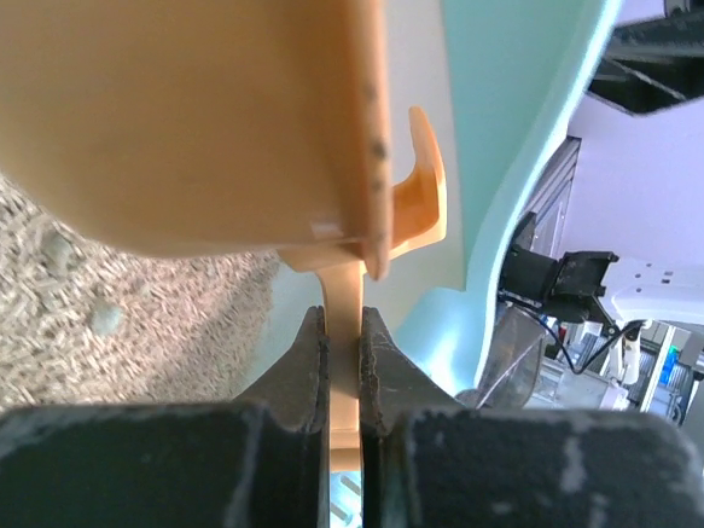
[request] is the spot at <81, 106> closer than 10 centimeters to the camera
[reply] yes
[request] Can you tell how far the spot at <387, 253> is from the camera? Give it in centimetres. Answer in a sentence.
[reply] The estimated depth of the spot at <387, 253> from the camera is 9.4 centimeters.
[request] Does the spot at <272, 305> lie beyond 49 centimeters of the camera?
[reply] no
